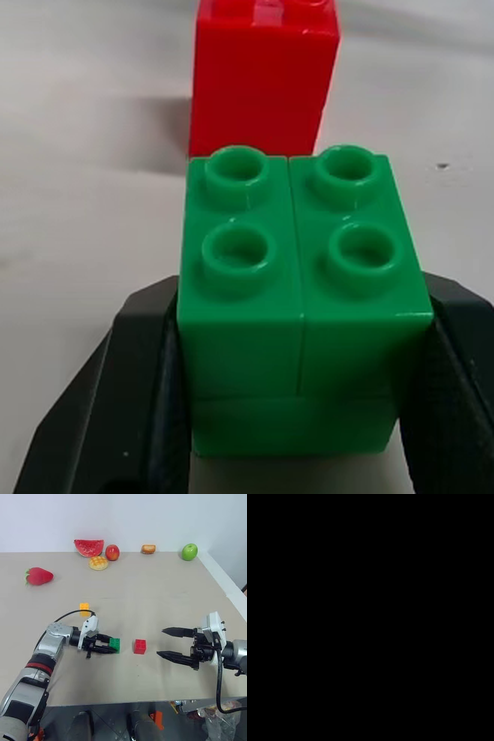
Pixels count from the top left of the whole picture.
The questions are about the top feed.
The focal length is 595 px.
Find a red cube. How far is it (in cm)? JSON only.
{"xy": [264, 51], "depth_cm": 12.3}
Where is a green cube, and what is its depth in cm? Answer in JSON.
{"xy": [294, 295], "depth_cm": 7.5}
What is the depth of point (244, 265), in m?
0.080
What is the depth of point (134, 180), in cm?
13.6
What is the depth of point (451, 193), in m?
0.144
